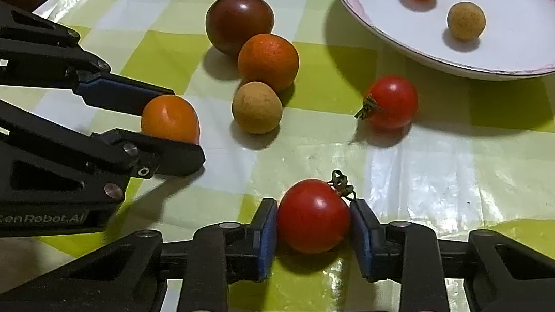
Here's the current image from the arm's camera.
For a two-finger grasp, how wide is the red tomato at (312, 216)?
About 0.026 m.
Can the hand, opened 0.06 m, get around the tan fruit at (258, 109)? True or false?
true
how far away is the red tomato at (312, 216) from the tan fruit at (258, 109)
Best guess: 0.075 m.
